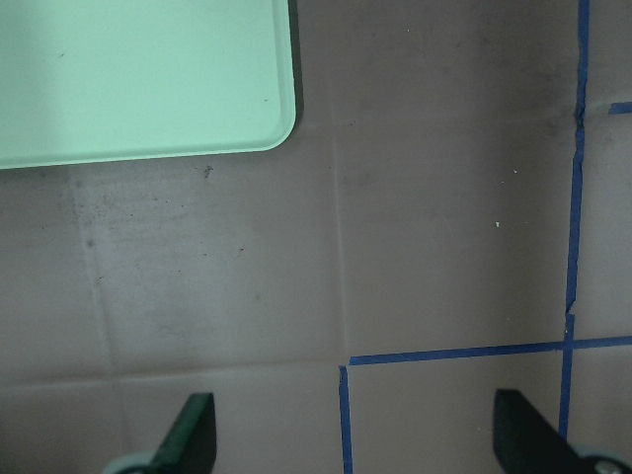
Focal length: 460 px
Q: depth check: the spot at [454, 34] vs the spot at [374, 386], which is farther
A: spot at [374, 386]
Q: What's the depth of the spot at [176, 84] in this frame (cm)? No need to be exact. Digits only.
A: 42
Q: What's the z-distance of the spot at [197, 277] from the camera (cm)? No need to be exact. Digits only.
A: 46
